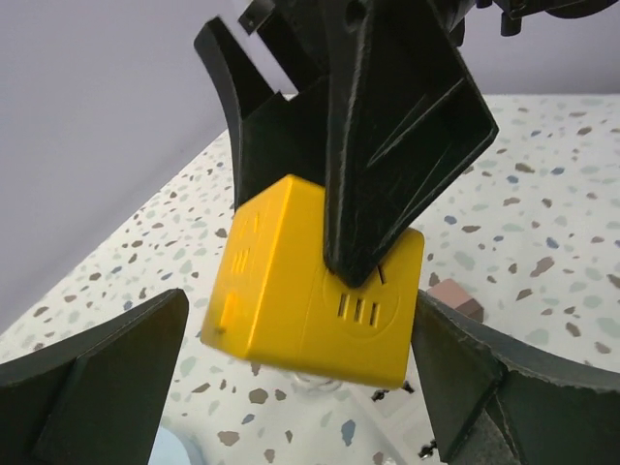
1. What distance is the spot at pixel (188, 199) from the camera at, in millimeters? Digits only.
609
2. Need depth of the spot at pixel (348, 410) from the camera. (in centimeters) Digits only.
31.3
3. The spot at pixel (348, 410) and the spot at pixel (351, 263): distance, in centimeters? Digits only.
24.3
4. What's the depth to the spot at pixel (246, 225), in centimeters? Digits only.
13.8
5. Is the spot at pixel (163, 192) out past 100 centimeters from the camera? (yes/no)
no
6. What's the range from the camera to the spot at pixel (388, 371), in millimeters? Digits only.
122
